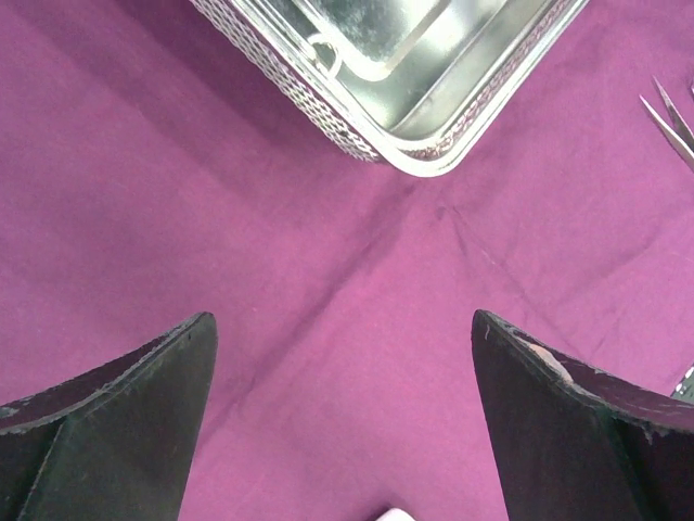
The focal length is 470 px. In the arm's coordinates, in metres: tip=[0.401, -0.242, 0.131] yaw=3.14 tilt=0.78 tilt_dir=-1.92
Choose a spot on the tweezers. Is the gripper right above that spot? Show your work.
Tweezers: at (677, 132)
Spot straight below the gripper: (277, 264)
Offset right in the picture ~ 0.300 m
Offset up in the picture ~ 0.079 m
Picture right, in the arm's axes = (cos(yaw), sin(yaw)) = (cos(3.14), sin(3.14)) = (-1.000, 0.002)
Picture up, in the arm's axes = (-sin(yaw), cos(yaw)) = (-0.002, -1.000)
Move = offset right * picture right + offset up * picture up = 0.300 * (-1.000, 0.002) + 0.079 * (-0.002, -1.000) = (-0.300, -0.078) m
Target = tip + move = (0.401, -0.242) + (-0.300, -0.078) = (0.101, -0.320) m
Distance to move = sqrt((-0.300)**2 + (-0.078)**2) = 0.310 m
Lined up (within 0.02 m)? 0.310 >= 0.02, so no
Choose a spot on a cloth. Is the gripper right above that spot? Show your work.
Cloth: at (118, 192)
Spot straight below the gripper: (277, 264)
Offset right in the picture ~ -0.076 m
Offset up in the picture ~ 0.040 m
Picture right, in the arm's axes = (cos(yaw), sin(yaw)) = (cos(3.14), sin(3.14)) = (-1.000, 0.002)
Picture up, in the arm's axes = (-sin(yaw), cos(yaw)) = (-0.002, -1.000)
Move = offset right * picture right + offset up * picture up = -0.076 * (-1.000, 0.002) + 0.040 * (-0.002, -1.000) = (0.076, -0.040) m
Target = tip + move = (0.401, -0.242) + (0.076, -0.040) = (0.477, -0.282) m
Distance to move = sqrt(0.076**2 + (-0.040)**2) = 0.086 m
Lined up (within 0.02 m)? 0.086 >= 0.02, so no
